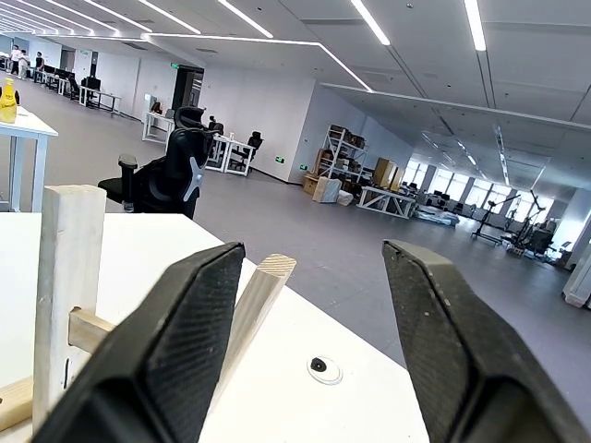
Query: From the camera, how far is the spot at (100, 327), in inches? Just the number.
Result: 6.9
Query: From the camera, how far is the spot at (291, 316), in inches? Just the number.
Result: 22.0
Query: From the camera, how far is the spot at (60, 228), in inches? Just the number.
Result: 6.3
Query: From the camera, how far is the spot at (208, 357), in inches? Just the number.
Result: 3.0
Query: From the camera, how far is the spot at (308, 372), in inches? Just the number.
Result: 17.0
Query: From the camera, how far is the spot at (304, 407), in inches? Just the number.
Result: 14.6
